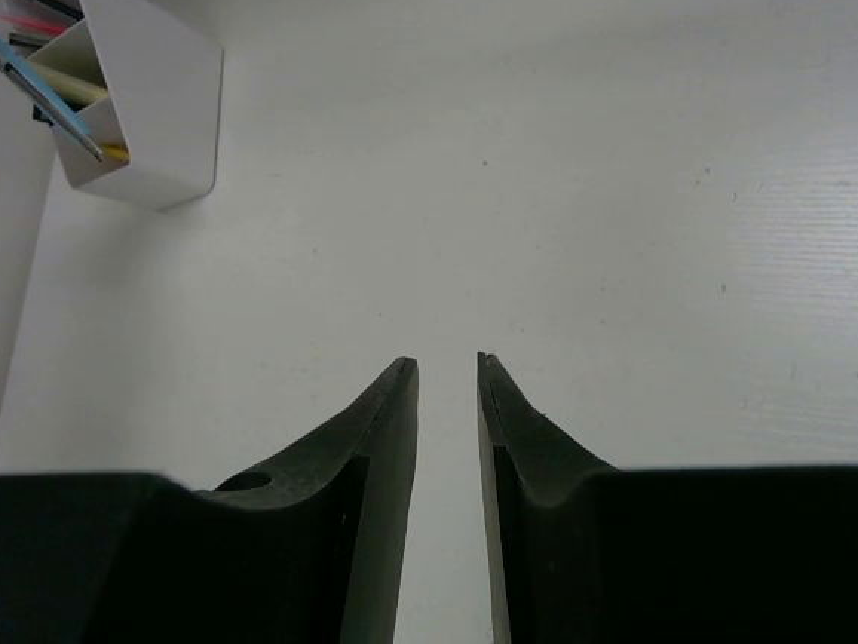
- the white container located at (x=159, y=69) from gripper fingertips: 43.3 cm
